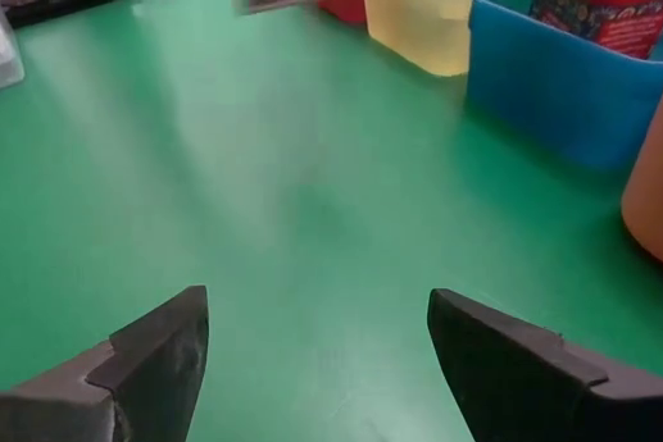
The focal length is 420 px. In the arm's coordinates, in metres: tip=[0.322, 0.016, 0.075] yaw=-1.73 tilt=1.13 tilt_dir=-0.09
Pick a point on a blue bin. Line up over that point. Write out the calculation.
Blue bin: at (575, 94)
Spot straight below the gripper: (340, 413)
Offset right in the picture ~ 0.139 m
Offset up in the picture ~ 0.141 m
Picture right, in the arm's axes = (cos(yaw), sin(yaw)) = (cos(-1.73), sin(-1.73)) = (-0.159, -0.987)
Picture up, in the arm's axes = (-sin(yaw), cos(yaw)) = (0.987, -0.159)
Move = offset right * picture right + offset up * picture up = 0.139 * (-0.159, -0.987) + 0.141 * (0.987, -0.159) = (0.117, -0.160) m
Goal = tip + move = (0.322, 0.016) + (0.117, -0.160) = (0.439, -0.144) m
Distance to move = sqrt(0.117**2 + (-0.160)**2) = 0.198 m
Lined up before moving (within 0.02 m)? 0.198 >= 0.02, so no
